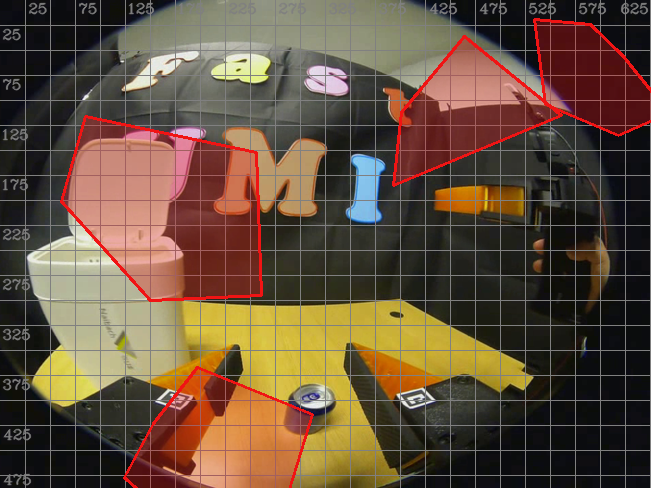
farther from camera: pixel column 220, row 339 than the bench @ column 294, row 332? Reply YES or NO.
NO
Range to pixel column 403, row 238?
32.4 in
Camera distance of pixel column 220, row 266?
24.2 in
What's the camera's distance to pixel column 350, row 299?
32.2 in
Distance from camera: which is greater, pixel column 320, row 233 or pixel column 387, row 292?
Pixel column 387, row 292
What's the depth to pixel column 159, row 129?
17.0 in
